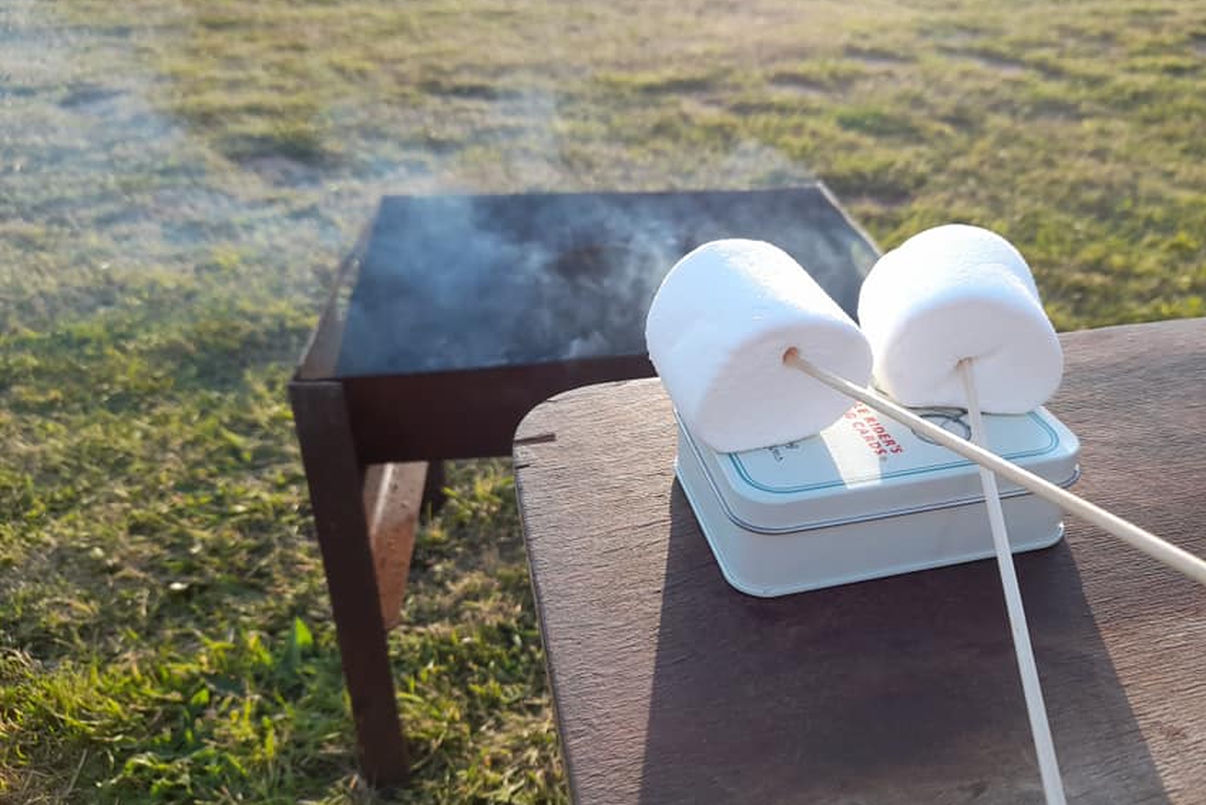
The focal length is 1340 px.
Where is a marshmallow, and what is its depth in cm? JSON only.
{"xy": [748, 345], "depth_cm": 30.9}
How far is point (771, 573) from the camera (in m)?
0.314
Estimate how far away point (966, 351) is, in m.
0.327
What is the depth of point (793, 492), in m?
0.309
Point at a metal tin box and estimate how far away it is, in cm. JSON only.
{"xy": [867, 499], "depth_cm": 31.0}
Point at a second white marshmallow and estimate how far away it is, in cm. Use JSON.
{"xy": [960, 322], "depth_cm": 32.2}
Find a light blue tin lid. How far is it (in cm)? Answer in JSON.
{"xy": [876, 468], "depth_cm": 31.7}
